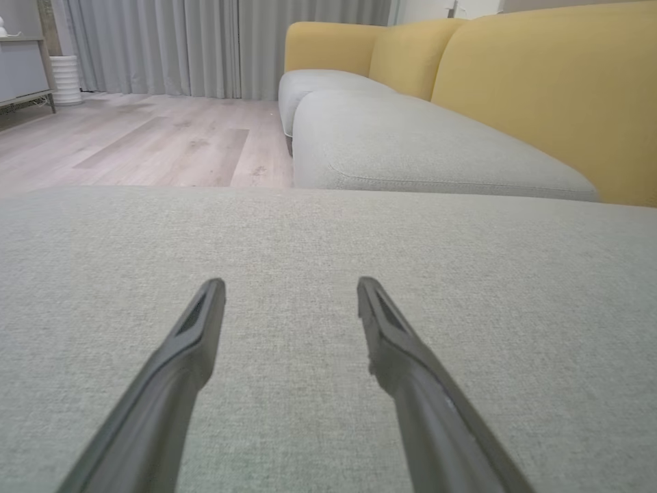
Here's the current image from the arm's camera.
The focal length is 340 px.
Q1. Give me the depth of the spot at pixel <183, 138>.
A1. 1.91 m

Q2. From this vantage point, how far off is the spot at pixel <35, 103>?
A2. 2.33 m

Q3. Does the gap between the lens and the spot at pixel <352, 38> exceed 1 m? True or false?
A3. True

